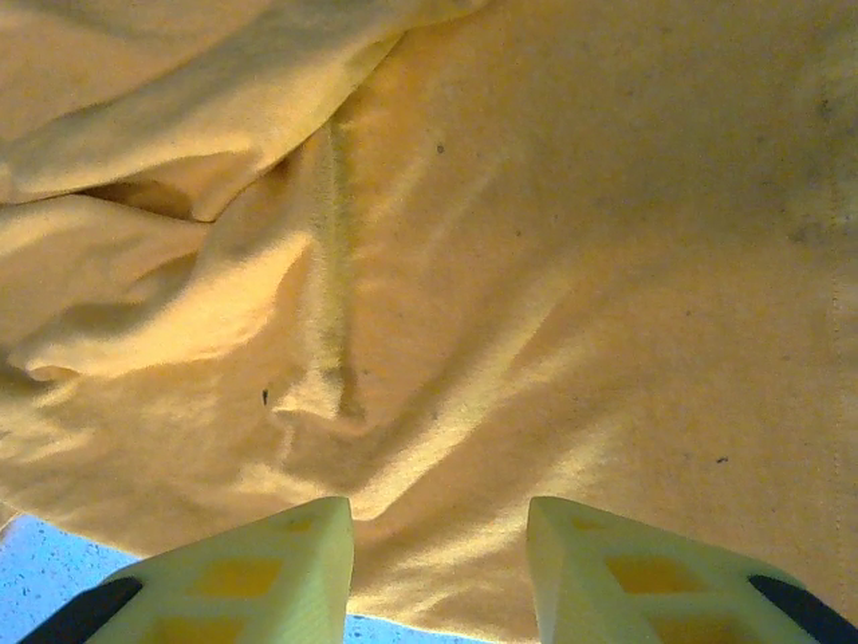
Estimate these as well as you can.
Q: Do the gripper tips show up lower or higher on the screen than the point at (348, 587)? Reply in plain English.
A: The gripper tips are higher in the photo.
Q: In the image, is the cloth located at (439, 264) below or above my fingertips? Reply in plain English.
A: In the image, the cloth located at (439, 264) is above the fingertips.
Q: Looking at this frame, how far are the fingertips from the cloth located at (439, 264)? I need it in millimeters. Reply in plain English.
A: Measured at the fingertips, my distance to the cloth is 111mm.
